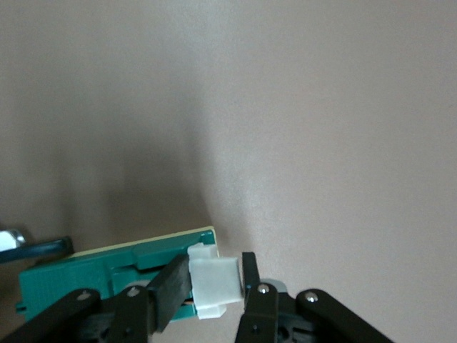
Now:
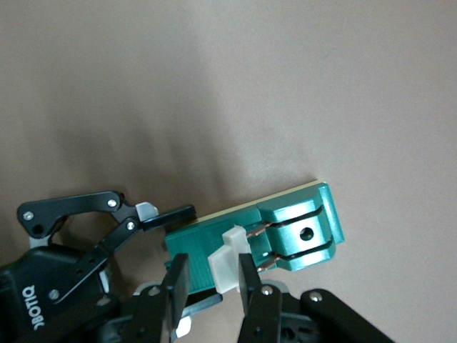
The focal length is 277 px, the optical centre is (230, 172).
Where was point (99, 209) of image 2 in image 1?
out of view
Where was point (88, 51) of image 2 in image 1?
out of view
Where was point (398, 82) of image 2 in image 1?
[301, 137]
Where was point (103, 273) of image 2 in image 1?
out of view
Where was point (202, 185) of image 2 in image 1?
[86, 216]
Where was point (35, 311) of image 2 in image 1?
out of view
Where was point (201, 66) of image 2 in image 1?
[103, 92]
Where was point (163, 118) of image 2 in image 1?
[54, 140]
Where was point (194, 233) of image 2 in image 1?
[55, 271]
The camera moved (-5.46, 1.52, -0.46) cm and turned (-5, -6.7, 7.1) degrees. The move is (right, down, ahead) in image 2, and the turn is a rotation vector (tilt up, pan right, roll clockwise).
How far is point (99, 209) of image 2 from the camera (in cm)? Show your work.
Same point in image 1: out of view, so can't triangulate
Depth ≈ 17.7 cm
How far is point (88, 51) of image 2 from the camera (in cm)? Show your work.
Same point in image 1: out of view, so can't triangulate
Depth ≈ 21.1 cm
